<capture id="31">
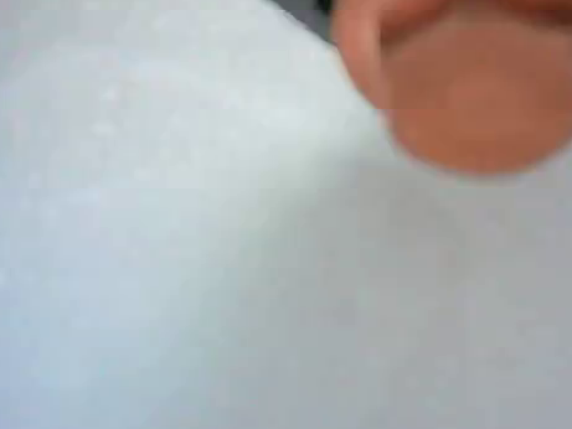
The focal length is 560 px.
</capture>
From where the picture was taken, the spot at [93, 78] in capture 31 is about 12.6 cm away.
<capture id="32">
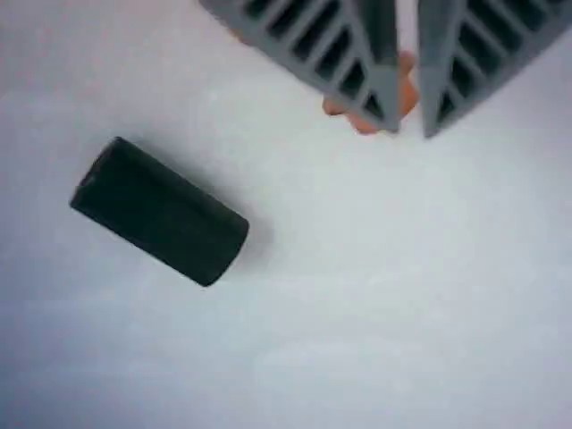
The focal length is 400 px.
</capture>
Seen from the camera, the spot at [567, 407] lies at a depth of 14.4 cm.
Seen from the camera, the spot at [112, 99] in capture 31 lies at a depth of 12.8 cm.
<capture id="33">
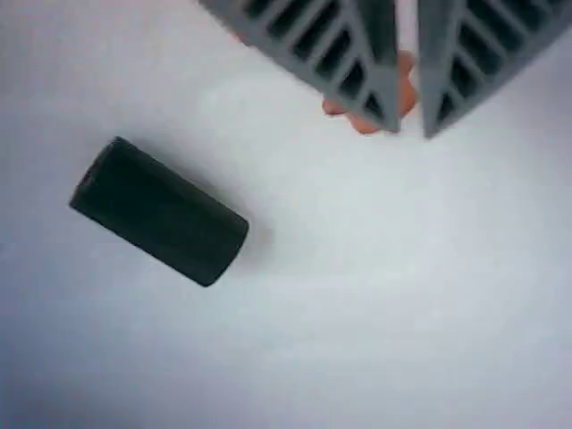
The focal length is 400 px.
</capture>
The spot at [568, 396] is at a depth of 14.6 cm.
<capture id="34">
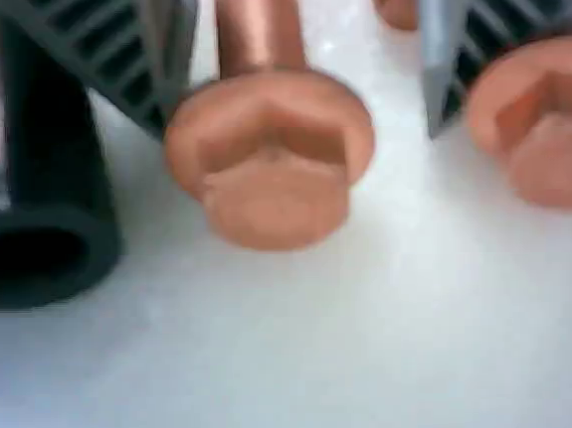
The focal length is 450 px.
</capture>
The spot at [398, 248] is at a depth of 11.6 cm.
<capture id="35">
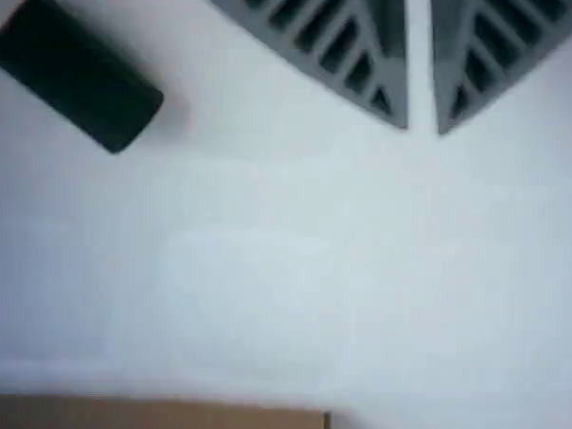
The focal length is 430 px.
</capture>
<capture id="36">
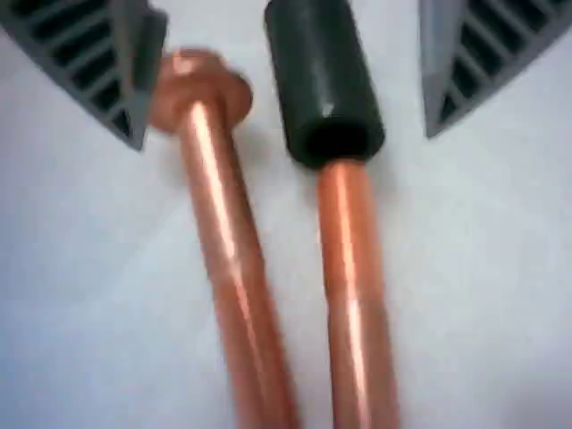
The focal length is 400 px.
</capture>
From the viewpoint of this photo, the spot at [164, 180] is 16.8 cm away.
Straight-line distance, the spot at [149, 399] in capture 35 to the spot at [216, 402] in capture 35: 2.7 cm.
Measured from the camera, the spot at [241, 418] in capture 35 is 16.7 cm away.
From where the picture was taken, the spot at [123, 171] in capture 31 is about 13.7 cm away.
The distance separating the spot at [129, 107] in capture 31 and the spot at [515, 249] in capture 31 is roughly 9.6 cm.
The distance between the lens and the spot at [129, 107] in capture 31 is 12.8 cm.
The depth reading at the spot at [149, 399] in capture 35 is 17.1 cm.
